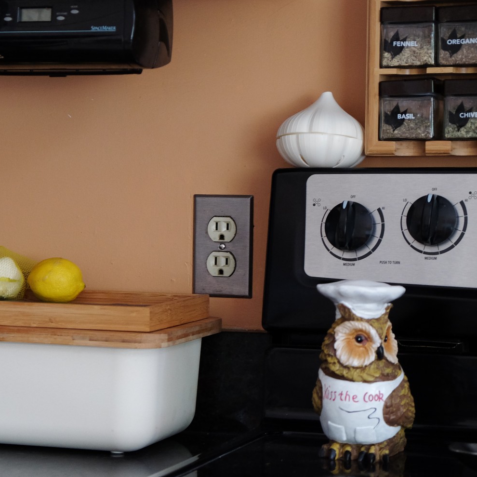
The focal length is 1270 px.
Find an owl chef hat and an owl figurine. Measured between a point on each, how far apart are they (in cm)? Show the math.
Owl chef hat: pixel (361, 296), depth ≈ 116.1 cm
Owl figurine: pixel (362, 375), depth ≈ 116.7 cm
Gap across the image ≈ 7.3 cm
Depth gap = 116.7 - 116.1 = 0.6 cm
Distance = √(gap across the image² + depth gap²) = √(7.3² + 0.6²) = 7.3 cm
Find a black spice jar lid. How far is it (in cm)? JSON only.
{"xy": [411, 87], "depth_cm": 128.7}
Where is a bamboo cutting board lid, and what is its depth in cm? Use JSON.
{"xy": [21, 334], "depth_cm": 127.6}
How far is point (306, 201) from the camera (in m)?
1.30
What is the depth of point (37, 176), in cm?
148.9
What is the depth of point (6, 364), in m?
1.29
